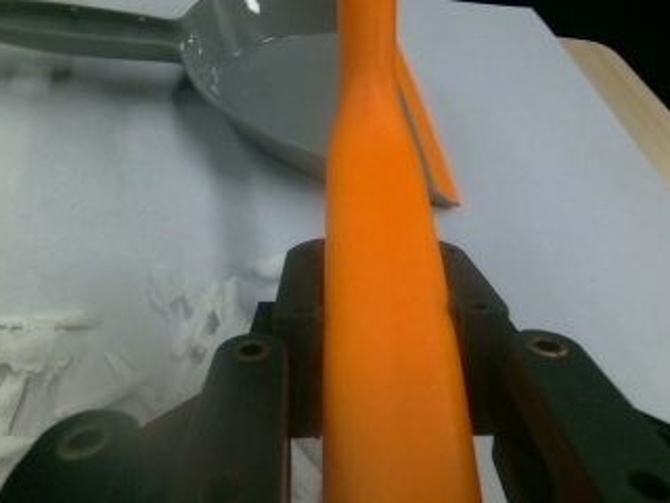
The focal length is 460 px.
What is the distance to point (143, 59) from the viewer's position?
24.1cm

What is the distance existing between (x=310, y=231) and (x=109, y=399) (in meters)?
0.111

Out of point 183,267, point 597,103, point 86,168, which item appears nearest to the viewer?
point 183,267

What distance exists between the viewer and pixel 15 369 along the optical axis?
159mm

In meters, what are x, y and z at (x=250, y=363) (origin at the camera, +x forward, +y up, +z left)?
(0.068, -0.017, 0.013)

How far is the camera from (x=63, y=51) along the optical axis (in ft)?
0.764

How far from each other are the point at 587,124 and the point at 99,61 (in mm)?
328

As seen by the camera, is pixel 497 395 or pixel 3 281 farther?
pixel 3 281

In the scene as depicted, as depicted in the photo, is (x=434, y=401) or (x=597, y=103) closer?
(x=434, y=401)

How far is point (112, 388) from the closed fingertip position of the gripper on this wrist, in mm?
109

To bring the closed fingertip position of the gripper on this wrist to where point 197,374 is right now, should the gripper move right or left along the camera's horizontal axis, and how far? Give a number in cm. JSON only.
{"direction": "left", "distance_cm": 5.9}

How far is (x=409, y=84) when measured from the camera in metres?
0.308

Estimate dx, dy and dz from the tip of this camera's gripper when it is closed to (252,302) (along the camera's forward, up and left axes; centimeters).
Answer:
(8.0, -1.5, 4.3)

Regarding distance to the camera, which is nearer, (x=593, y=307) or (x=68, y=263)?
(x=68, y=263)

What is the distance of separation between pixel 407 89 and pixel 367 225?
242 millimetres

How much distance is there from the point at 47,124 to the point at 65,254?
0.088 meters

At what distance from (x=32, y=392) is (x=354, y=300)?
0.138 m

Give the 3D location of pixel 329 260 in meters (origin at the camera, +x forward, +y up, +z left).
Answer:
(0.090, -0.002, 0.001)

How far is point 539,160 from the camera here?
0.289m

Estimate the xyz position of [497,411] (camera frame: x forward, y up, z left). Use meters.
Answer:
(0.073, -0.026, -0.026)

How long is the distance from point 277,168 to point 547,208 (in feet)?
0.511

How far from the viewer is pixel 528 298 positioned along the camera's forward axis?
0.724 ft

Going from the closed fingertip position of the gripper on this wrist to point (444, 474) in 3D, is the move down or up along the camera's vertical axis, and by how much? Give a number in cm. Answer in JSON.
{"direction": "down", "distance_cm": 2.4}

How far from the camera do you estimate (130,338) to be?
174mm

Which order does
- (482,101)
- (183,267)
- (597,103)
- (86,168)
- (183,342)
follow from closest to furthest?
(183,342) → (183,267) → (86,168) → (482,101) → (597,103)

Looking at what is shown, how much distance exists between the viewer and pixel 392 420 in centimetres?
6.7

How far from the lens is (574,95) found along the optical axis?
346 millimetres
